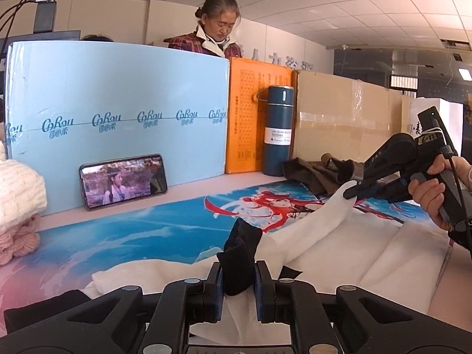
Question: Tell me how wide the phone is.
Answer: 7 centimetres

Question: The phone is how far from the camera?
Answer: 43 centimetres

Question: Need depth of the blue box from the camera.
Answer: 42 centimetres

